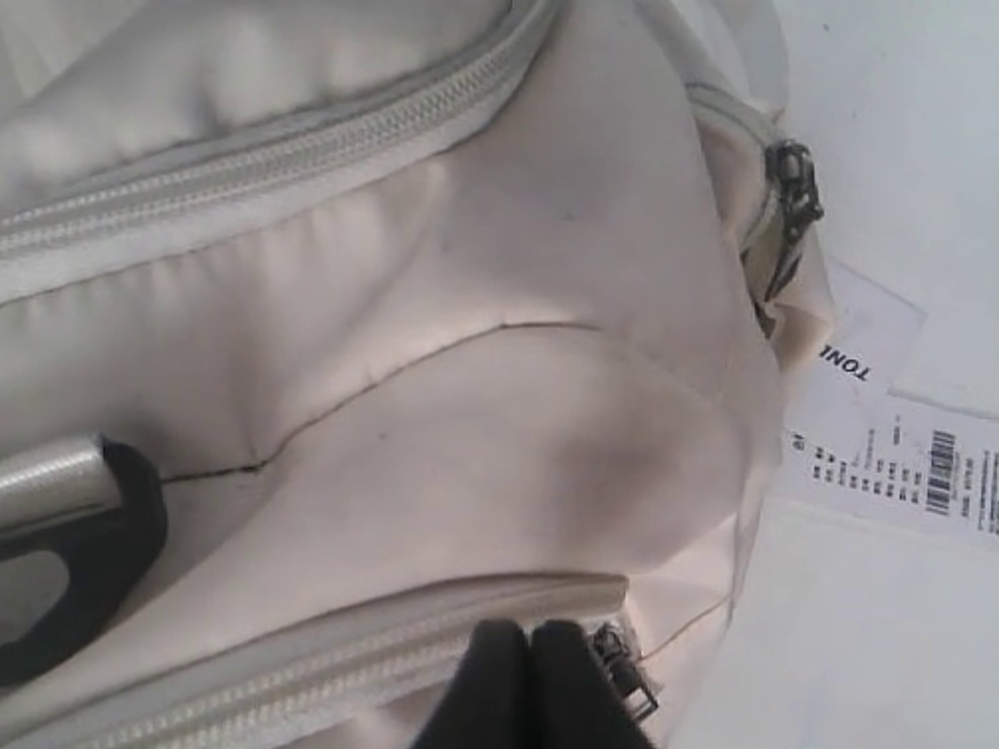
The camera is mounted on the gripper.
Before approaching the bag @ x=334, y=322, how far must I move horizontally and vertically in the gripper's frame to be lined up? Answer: 2.9 centimetres left / 3.6 centimetres up
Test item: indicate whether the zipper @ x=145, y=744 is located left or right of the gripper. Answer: Left
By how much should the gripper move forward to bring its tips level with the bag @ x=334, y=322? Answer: 4.3 centimetres
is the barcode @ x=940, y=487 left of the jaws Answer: No
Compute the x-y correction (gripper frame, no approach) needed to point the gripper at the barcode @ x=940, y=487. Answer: 14.7 centimetres right / 6.7 centimetres down
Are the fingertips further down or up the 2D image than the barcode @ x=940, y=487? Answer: Down
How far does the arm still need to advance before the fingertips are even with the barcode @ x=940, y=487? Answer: 21.5 centimetres
